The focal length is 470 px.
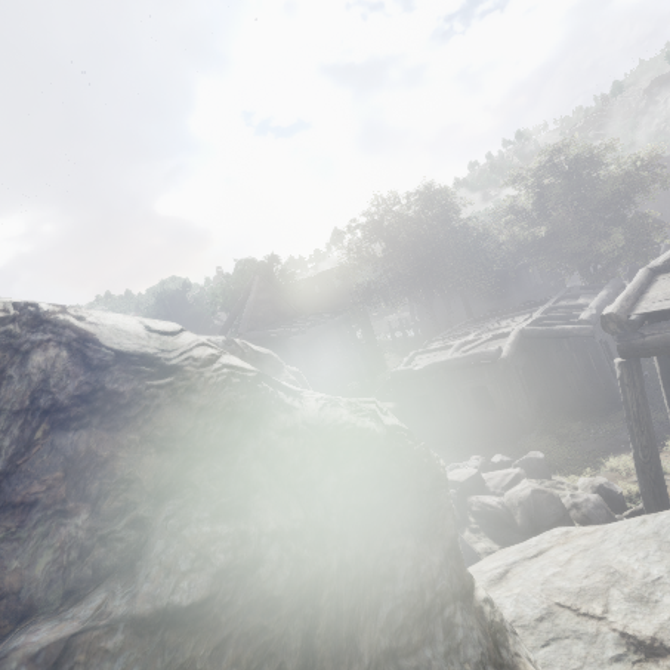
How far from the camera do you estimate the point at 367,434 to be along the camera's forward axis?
5.23 feet

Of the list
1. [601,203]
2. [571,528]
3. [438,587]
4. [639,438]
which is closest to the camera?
[438,587]

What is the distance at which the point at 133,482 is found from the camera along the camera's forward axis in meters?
1.13

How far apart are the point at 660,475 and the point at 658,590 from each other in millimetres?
3880

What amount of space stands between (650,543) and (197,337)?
302 inches

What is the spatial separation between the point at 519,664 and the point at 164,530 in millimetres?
1619

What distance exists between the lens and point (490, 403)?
19.1 m

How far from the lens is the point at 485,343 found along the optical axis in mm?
18410

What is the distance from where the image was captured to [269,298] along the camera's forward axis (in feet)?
93.0

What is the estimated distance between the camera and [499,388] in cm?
1646

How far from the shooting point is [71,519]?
3.43ft

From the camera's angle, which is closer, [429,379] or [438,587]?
[438,587]

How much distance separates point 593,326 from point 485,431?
5159 millimetres

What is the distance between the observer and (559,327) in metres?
17.2

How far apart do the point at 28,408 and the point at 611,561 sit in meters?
7.65

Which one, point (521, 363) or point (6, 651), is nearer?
point (6, 651)

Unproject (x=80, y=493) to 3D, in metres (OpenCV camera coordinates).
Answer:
(-0.58, 0.36, 1.07)

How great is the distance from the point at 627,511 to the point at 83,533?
37.7 ft

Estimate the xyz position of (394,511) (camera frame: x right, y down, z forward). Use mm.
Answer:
(199, 605, 1669)

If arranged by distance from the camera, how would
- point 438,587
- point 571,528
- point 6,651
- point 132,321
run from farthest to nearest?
1. point 571,528
2. point 438,587
3. point 132,321
4. point 6,651

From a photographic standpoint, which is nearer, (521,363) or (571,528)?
(571,528)

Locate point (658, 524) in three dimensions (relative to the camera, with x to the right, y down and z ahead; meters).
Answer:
(4.59, 2.68, 7.06)

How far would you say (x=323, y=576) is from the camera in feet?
4.00
